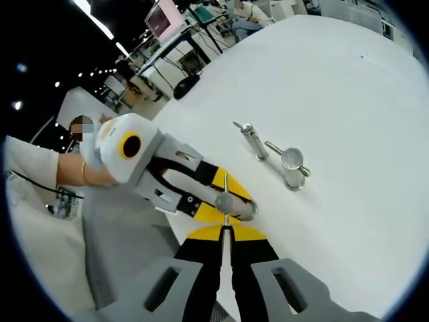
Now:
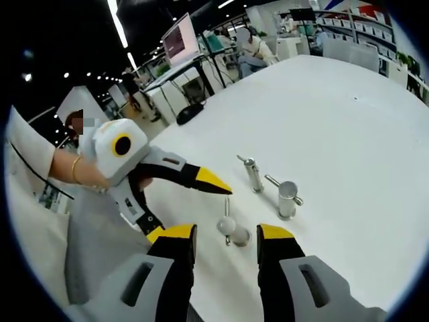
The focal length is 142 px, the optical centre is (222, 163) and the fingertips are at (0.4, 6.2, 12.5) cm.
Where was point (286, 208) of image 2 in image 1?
[292, 179]
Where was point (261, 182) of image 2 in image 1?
[264, 149]
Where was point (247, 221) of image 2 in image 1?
[252, 192]
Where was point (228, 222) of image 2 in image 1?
[226, 199]
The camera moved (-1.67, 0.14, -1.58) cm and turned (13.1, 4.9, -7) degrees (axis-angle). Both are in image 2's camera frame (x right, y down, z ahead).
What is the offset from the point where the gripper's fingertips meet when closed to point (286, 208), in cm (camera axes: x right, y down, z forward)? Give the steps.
In image 1: (292, 179)
Lens distortion: too large to triangulate
Depth by eye ≈ 13.6 cm
Right of the camera ≈ 6.9 cm
Down from the camera ≈ 4.8 cm
From the fingertips = (right, down, depth) - fingertips = (6.9, 4.8, 13.6) - (0.4, 6.2, 12.5) = (6.5, -1.4, 1.1) cm
Is that point where the fingertips would close? no
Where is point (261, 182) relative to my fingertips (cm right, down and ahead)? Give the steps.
In image 1: (264, 149)
Lens distortion: small
With the camera's turn undone = (264, 149) rotated by (-13.1, -4.9, 7) degrees = (251, 186)
Disparity in x = 251 - 261 = -10 px
Pixels from centre = 251 - 222 = 29 px
Depth = (focal length * move right - pixels from centre * move ahead) / disparity = (142 * (-1.67) - 29 * (-1.58)) / (-10) = (-237.14 - (-45.82)) / (-10) = -191.32 / (-10) = 19.1 cm
Right of the camera ≈ 5.4 cm
Down from the camera ≈ 2.7 cm
From the fingertips = (right, down, depth) - fingertips = (5.4, 2.7, 19.1) - (0.4, 6.2, 12.5) = (5.0, -3.5, 6.6) cm
Is that point where the fingertips would close? no
